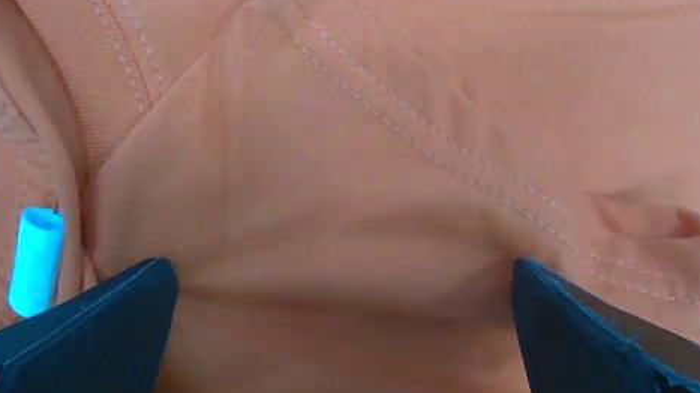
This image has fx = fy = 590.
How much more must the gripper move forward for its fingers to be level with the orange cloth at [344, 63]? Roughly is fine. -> approx. 4 centimetres
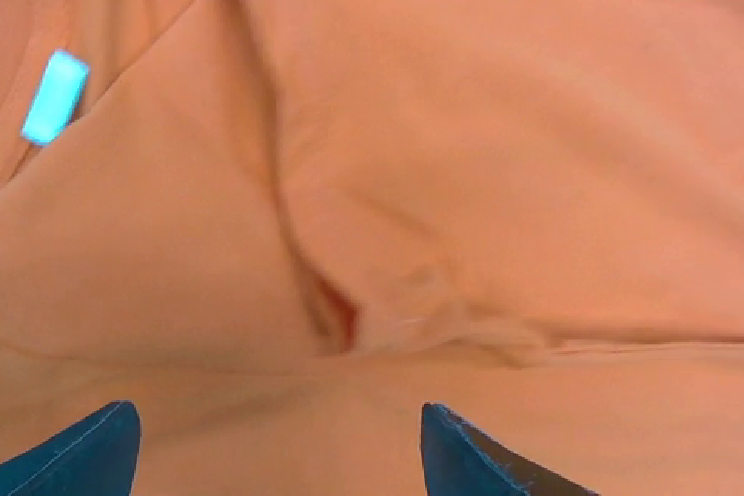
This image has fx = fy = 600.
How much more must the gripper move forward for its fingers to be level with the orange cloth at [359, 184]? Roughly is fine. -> approx. 10 centimetres
